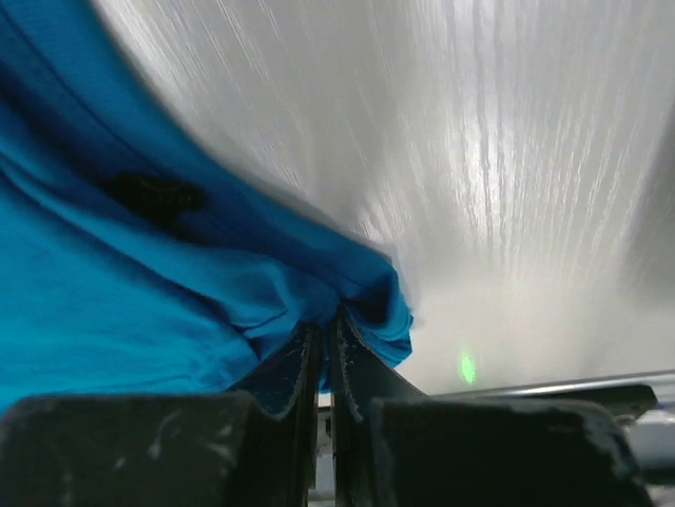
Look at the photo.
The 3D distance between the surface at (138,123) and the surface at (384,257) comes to 7.4 cm.
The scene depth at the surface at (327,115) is 8.3 cm.
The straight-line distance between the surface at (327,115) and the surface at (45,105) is 5.7 cm.
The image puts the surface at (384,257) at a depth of 12.6 cm.
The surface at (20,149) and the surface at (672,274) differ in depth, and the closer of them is the surface at (20,149).
